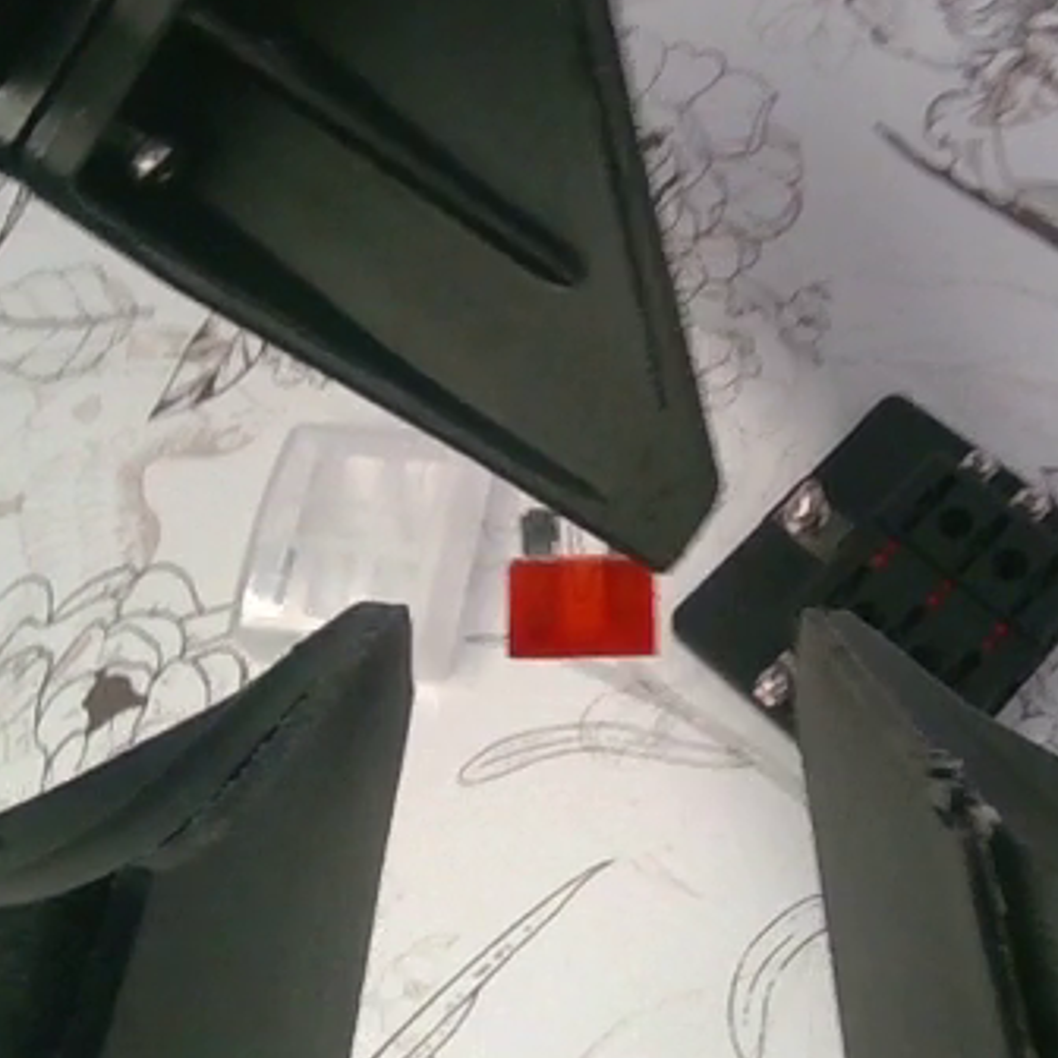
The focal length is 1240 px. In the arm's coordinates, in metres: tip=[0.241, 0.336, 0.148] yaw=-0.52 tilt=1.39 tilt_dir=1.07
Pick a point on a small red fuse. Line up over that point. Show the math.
Small red fuse: pixel (574, 609)
Where the gripper would land: (578, 650)
Error right in the picture: about -0.001 m
Error up in the picture: about 0.005 m
Picture right, in the arm's axes = (cos(yaw), sin(yaw)) = (cos(-0.52), sin(-0.52)) = (0.868, -0.497)
Picture up, in the arm's axes = (-sin(yaw), cos(yaw)) = (0.497, 0.868)
Move = error right * picture right + error up * picture up = -0.001 * (0.868, -0.497) + 0.005 * (0.497, 0.868) = (0.002, 0.005) m
Target = tip + move = (0.241, 0.336) + (0.002, 0.005) = (0.243, 0.341) m
Length of the move = sqrt(0.002^2 + 0.005^2) = 0.005 m
Lined up already (within 0.02 m)? 0.005 < 0.02, so yes
